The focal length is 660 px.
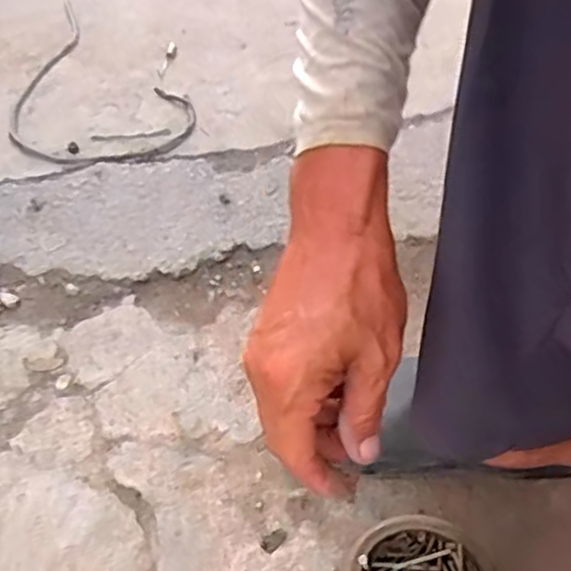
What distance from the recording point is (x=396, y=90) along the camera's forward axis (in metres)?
0.34

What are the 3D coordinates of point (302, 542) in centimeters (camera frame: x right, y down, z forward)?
(1.3, 20.5, 50.9)

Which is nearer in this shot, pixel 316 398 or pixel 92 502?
pixel 316 398

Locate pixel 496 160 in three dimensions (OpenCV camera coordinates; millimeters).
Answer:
(98, -57, 317)

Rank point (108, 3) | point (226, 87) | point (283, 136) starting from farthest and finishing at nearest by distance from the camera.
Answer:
point (108, 3) → point (226, 87) → point (283, 136)

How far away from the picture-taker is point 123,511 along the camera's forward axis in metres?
0.54

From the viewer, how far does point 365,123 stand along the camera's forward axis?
326mm

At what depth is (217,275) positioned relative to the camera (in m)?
0.77

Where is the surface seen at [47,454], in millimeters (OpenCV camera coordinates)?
(-214, 152, 580)

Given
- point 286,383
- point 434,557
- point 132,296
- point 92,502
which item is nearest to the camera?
point 286,383

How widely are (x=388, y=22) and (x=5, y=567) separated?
1.531 feet

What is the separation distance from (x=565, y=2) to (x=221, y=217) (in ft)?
1.99

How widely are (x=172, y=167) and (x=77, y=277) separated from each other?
23.2 cm

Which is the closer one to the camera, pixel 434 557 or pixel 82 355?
pixel 434 557

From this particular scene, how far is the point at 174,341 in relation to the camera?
2.262 ft

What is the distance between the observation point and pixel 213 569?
19.35 inches

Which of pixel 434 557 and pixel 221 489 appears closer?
pixel 434 557

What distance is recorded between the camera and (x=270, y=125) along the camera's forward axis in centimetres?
99.4

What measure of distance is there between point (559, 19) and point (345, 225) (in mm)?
122

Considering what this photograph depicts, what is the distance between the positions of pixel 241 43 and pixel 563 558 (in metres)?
0.99

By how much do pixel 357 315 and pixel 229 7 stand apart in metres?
1.14

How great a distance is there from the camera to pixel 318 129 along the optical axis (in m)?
0.34

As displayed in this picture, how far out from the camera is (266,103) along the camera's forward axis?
3.419ft
